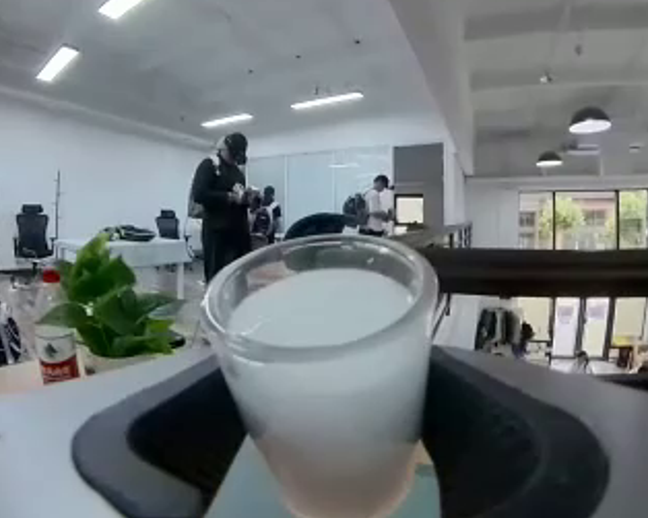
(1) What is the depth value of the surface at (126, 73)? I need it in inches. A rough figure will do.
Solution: Roughly 183 inches.
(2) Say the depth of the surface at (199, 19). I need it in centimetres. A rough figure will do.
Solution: The surface at (199, 19) sits about 331 centimetres away.
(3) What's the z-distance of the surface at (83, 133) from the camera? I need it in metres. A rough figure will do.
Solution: Around 4.78 metres.
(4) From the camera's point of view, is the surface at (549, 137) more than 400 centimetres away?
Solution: yes
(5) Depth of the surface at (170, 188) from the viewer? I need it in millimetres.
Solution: Somewhere near 6410 millimetres.
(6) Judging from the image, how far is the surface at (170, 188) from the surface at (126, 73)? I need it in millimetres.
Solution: Roughly 2608 millimetres.
